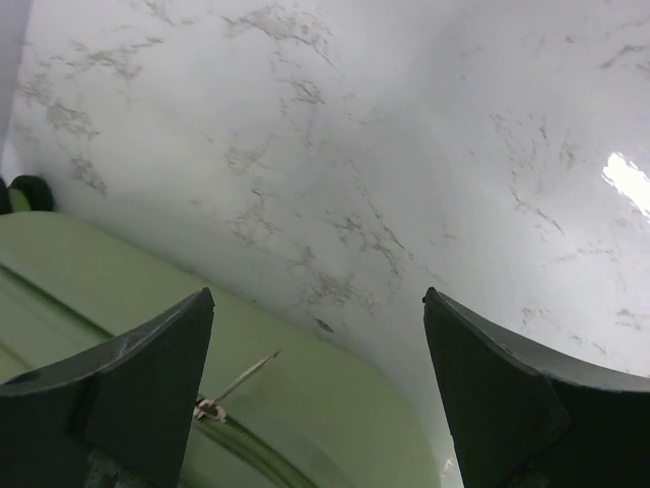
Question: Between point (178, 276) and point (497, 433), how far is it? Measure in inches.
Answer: 9.2 inches

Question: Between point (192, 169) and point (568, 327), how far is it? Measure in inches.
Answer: 9.8 inches

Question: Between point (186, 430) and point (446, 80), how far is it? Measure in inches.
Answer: 7.1 inches

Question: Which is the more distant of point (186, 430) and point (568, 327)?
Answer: point (568, 327)

